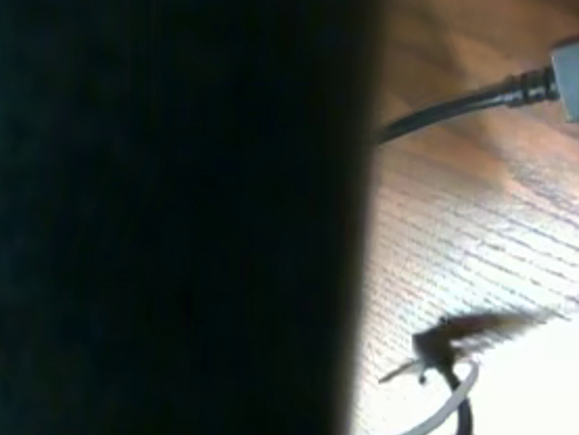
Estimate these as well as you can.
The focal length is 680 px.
How far is the spot at pixel (387, 329) from the spot at pixel (550, 178)? (in m) Answer: The segment joining the spot at pixel (387, 329) and the spot at pixel (550, 178) has a length of 0.086 metres.
Work out how far the spot at pixel (550, 178) is from the camera's viewpoint. (in m) Answer: The distance between the lens and the spot at pixel (550, 178) is 0.226 metres.
Which one is more in the foreground, the spot at pixel (387, 329) or the spot at pixel (542, 70)? Answer: Looking at the spot at pixel (387, 329) and the spot at pixel (542, 70), what sits nearer the lens is the spot at pixel (542, 70).
The spot at pixel (496, 101) and the spot at pixel (506, 34): distance? (in m) Answer: The real-world distance between the spot at pixel (496, 101) and the spot at pixel (506, 34) is approximately 0.021 metres.
Could you tell me how far apart the spot at pixel (542, 70) and the spot at pixel (452, 220) really are? (in m) Answer: Between the spot at pixel (542, 70) and the spot at pixel (452, 220), the distance is 0.057 metres.
